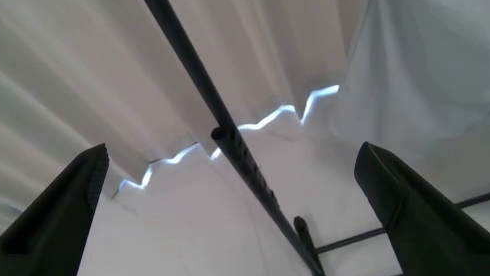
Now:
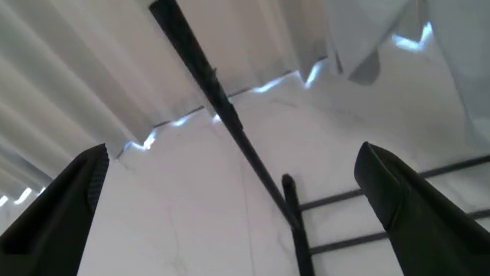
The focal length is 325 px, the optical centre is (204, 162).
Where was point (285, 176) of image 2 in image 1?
[297, 218]
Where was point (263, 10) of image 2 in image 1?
[260, 52]
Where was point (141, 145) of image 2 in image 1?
[138, 183]
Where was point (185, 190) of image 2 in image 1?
[194, 234]
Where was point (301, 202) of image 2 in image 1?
[316, 245]
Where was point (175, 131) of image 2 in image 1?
[172, 168]
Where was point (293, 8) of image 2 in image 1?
[289, 50]
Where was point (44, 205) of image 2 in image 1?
on the gripper
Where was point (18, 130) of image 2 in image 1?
[6, 183]
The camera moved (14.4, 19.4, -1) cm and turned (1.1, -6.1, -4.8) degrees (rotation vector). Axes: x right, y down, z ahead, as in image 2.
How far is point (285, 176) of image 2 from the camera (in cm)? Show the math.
In image 1: (297, 218)
Lens distortion: small
With the camera's turn undone = (297, 218) rotated by (-1.1, 6.1, 4.8) degrees = (331, 236)
Disparity in y = 236 - 176 = 60 px
Pixels from centre = 236 - 162 = 74 px
Depth = (focal length * move down - pixels from centre * move ahead) / disparity = (325 * 19.4 - 74 * (-1)) / 60 = (6305 - (-74)) / 60 = 6379 / 60 = 106.3 cm
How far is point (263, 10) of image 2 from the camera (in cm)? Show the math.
In image 1: (260, 52)
Lens distortion: small
With the camera's turn undone = (260, 52) rotated by (-1.1, 6.1, 4.8) degrees = (305, 63)
Disparity in y = 63 - 10 = 53 px
Pixels from centre = 63 - 162 = -99 px
Depth = (focal length * move down - pixels from centre * move ahead) / disparity = (325 * 19.4 - (-99) * (-1)) / 53 = (6305 - 99) / 53 = 6206 / 53 = 117.1 cm
